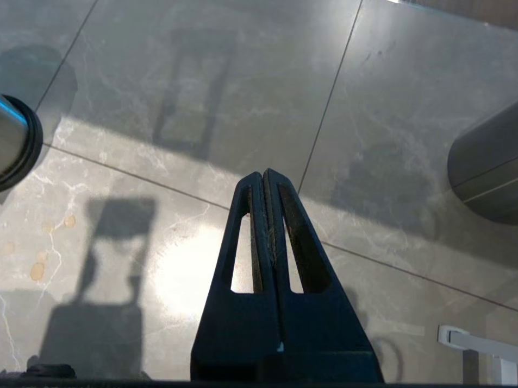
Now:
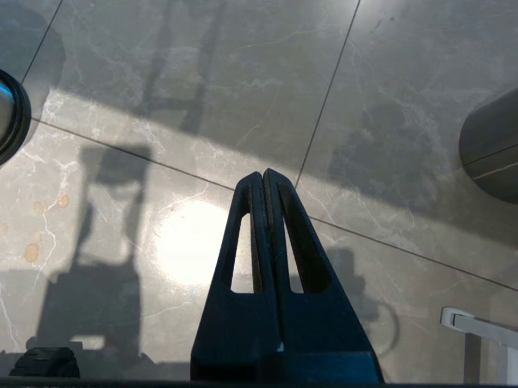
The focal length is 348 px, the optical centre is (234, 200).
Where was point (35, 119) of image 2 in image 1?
[46, 144]
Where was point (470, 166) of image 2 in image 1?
[458, 188]
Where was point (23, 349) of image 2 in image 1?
[23, 368]
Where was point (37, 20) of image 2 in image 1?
[53, 55]
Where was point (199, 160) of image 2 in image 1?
[201, 183]
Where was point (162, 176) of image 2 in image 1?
[165, 198]
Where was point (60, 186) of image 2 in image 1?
[67, 207]
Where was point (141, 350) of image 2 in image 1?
[141, 369]
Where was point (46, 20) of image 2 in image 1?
[61, 54]
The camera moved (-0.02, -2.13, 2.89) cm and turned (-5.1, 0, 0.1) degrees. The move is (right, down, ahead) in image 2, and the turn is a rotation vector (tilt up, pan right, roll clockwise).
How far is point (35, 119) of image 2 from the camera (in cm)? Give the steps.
Match in image 1: (46, 144)
Lens distortion: small
Without the rotation = (46, 144) rotated by (5.1, 0, -0.1) degrees = (42, 112)
Disparity in x = 42 − 35 = 7 px, too small to triangulate
Depth by eye ≈ 70.1 cm
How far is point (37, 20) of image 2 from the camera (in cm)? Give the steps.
Match in image 1: (53, 55)
Lens distortion: small
Without the rotation = (53, 55) rotated by (5.1, 0, -0.1) degrees = (45, 17)
Disparity in x = 45 − 37 = 8 px, too small to triangulate
Depth by eye ≈ 73.3 cm
